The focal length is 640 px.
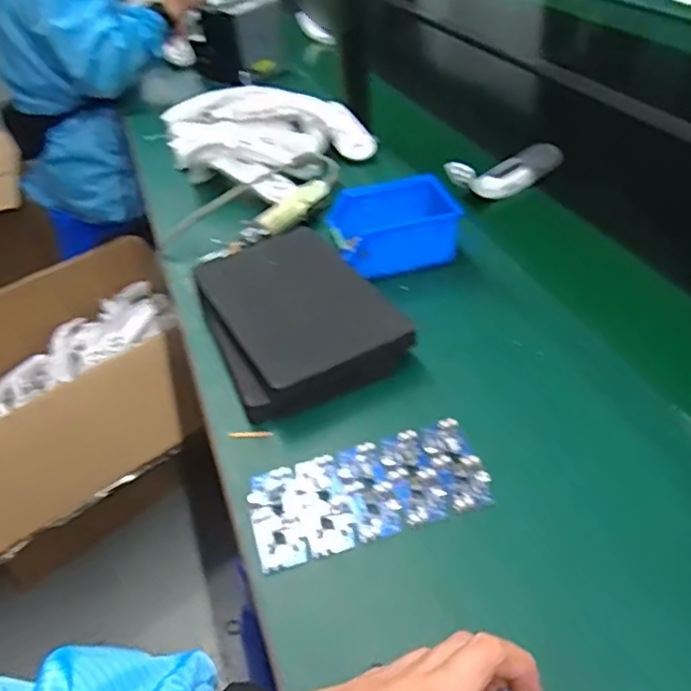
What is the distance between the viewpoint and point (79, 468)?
1175 mm

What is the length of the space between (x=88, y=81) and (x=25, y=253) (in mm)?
761

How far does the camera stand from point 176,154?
3.336 feet

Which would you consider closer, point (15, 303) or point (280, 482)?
point (280, 482)

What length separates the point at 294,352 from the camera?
59.5cm

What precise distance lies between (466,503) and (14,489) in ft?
3.036

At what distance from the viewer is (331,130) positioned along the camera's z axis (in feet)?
3.334

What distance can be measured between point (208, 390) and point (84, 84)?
98.4 centimetres

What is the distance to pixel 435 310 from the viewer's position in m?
0.705

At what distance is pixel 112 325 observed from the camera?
1457 mm

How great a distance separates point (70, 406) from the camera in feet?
3.905

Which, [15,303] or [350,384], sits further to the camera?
[15,303]

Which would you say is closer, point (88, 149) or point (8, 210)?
point (88, 149)

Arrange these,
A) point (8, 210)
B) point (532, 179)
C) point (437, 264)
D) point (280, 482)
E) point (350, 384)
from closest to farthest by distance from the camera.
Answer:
point (280, 482)
point (350, 384)
point (437, 264)
point (532, 179)
point (8, 210)

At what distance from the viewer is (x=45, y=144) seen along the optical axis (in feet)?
4.875

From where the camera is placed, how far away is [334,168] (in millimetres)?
952

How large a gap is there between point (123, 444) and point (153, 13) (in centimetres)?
84.4

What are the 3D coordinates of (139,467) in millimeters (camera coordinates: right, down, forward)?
(-389, 229, 1204)

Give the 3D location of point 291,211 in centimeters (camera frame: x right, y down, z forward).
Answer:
(-7.2, -17.7, 84.6)

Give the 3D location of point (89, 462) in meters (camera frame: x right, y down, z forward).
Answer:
(-0.473, 0.216, 1.182)

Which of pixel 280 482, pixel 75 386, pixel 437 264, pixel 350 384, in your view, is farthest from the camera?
pixel 75 386

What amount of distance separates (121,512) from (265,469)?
105.9 centimetres

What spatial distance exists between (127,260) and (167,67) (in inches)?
18.34
